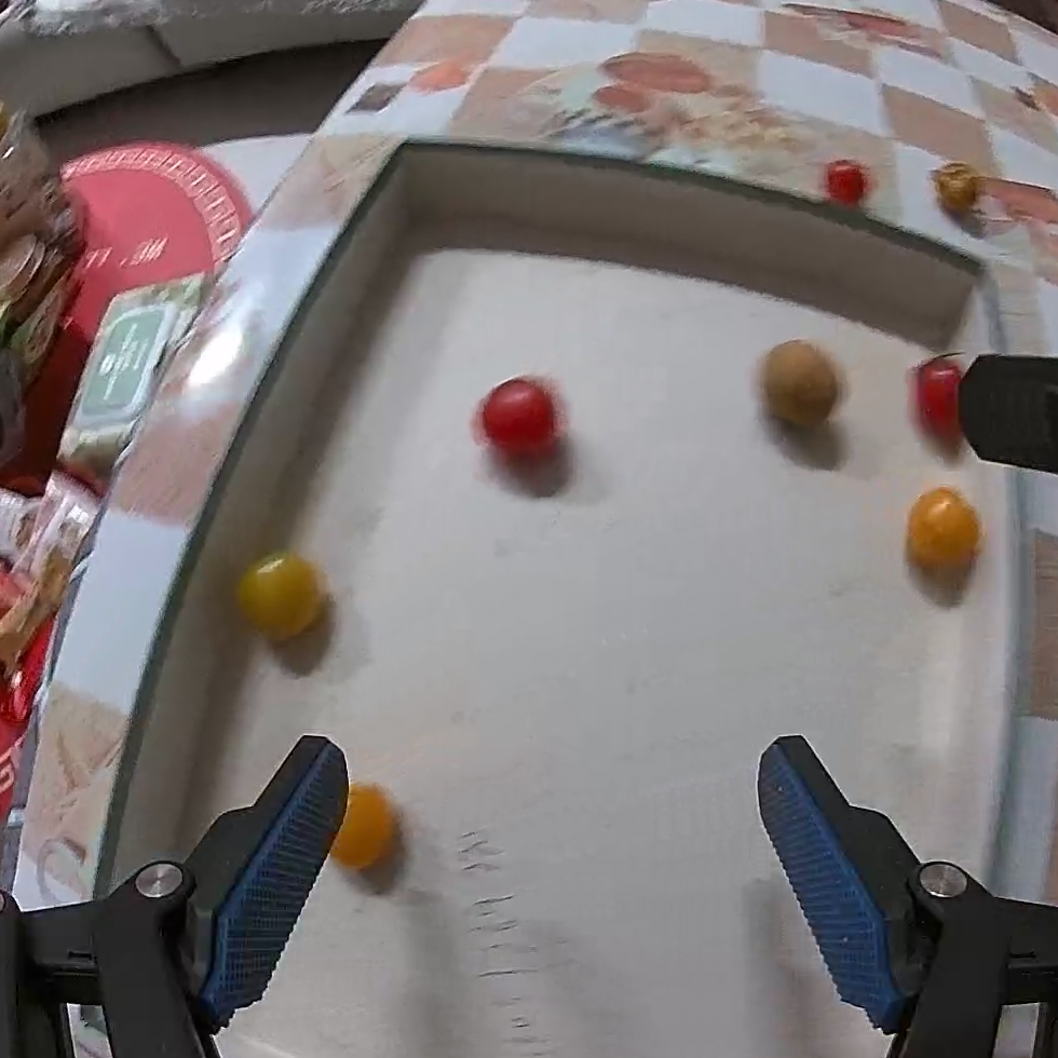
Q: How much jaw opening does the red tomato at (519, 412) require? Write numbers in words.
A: Two centimetres.
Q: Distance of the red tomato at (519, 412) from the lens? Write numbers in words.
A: Seventeen centimetres.
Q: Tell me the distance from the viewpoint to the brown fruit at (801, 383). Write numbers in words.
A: Seventeen centimetres.
